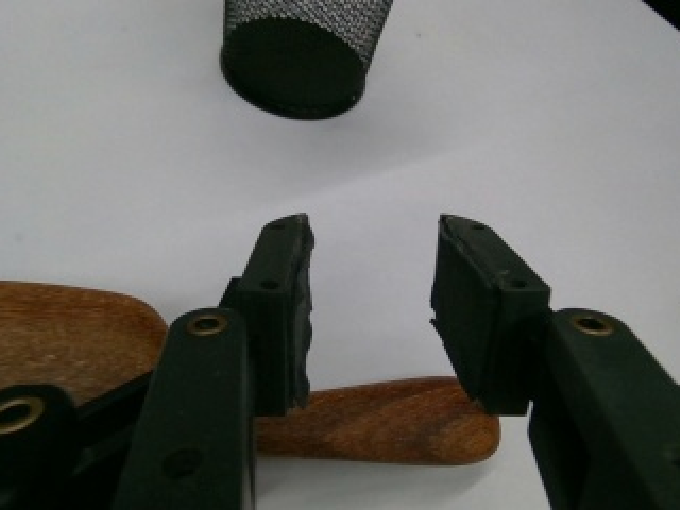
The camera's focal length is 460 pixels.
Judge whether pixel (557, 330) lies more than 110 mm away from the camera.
no

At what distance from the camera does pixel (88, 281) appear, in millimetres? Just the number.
167

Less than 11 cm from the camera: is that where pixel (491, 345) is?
yes

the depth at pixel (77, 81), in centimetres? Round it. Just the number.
22

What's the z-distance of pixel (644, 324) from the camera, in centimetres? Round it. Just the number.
23

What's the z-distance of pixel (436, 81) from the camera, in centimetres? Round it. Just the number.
29

